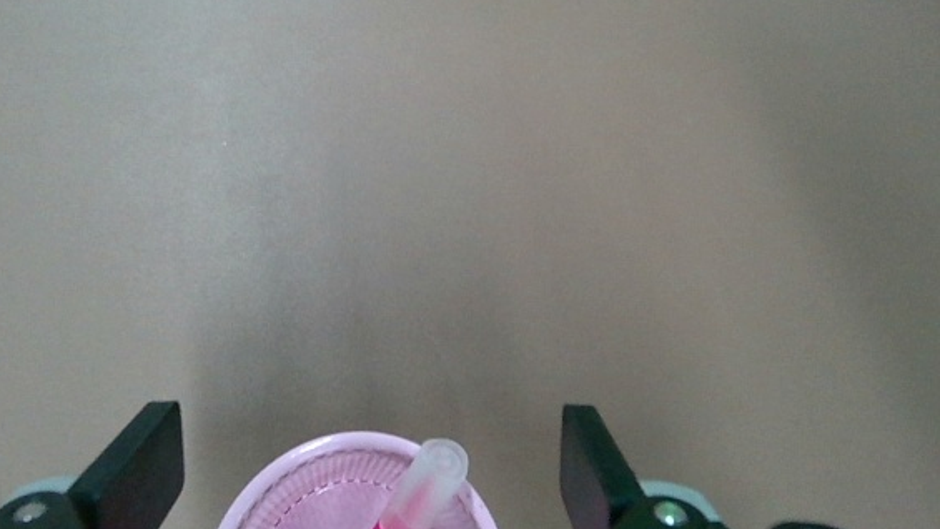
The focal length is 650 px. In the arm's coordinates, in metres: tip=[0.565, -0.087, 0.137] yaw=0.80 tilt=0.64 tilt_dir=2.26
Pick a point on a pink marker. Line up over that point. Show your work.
Pink marker: pixel (435, 476)
Where the gripper would land: (367, 499)
Error right in the picture ≈ 0.019 m
Error up in the picture ≈ -0.005 m (measured parallel to the ground, though from here the point appears above the landing spot)
Picture right, in the arm's axes = (cos(yaw), sin(yaw)) = (cos(0.80), sin(0.80)) = (0.697, 0.717)
Picture up, in the arm's axes = (-sin(yaw), cos(yaw)) = (-0.717, 0.697)
Move = error right · picture right + error up · picture up = 0.019 · (0.697, 0.717) + (-0.005) · (-0.717, 0.697) = (0.017, 0.010) m
Goal = tip + move = (0.565, -0.087) + (0.017, 0.010) = (0.582, -0.077) m
Length of the move = √(0.017² + 0.010²) = 0.01972 m
Lined up to begin with (within 0.02 m)? 0.01972 < 0.02, so yes
